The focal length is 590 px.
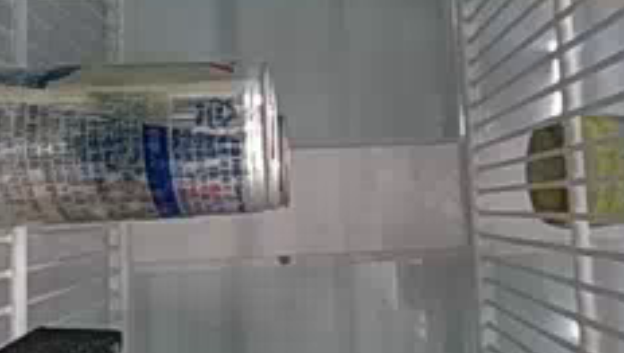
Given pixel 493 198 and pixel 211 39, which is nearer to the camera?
pixel 493 198

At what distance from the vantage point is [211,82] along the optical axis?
7.55 inches

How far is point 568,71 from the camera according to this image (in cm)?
29.1

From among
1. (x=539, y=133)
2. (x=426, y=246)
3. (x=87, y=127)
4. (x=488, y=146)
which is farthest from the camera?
(x=426, y=246)

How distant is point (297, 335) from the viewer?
47.1 centimetres

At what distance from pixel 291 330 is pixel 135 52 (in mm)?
257

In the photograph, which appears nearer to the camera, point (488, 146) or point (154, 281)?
point (488, 146)

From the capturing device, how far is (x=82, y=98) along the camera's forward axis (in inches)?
7.28

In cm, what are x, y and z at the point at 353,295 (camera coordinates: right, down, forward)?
(3.4, 9.5, 47.2)

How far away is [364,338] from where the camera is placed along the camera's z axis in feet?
1.544

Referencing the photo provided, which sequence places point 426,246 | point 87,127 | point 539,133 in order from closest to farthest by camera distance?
point 87,127, point 539,133, point 426,246

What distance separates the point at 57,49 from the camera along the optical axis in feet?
1.280

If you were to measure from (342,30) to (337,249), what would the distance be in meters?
0.179

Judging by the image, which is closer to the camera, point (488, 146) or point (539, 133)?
point (539, 133)

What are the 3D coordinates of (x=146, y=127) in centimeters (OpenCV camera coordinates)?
(-5.1, -1.5, 18.2)

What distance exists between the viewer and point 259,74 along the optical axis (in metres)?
0.197

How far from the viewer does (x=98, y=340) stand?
162 millimetres

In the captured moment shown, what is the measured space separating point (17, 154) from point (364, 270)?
1.089 feet

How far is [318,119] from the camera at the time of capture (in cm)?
47.7

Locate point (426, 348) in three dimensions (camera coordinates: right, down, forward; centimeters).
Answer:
(9.2, 13.8, 47.0)

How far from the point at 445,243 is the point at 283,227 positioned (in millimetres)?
128

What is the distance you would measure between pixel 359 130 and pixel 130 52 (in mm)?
197

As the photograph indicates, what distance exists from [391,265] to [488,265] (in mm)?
76
